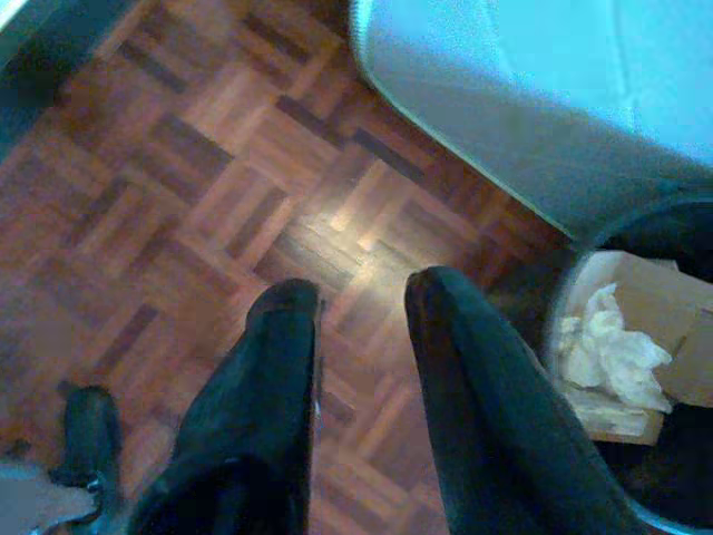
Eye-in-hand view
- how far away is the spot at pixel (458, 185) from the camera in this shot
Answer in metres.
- ~0.683 m.
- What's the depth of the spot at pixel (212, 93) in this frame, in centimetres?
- ~66.7 cm.
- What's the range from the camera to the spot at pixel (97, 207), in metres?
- ~0.649 m.
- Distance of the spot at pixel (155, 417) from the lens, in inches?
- ~25.4 in.
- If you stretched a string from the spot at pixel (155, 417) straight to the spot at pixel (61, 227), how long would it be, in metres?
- ~0.305 m.
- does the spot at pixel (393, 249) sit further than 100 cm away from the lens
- No.
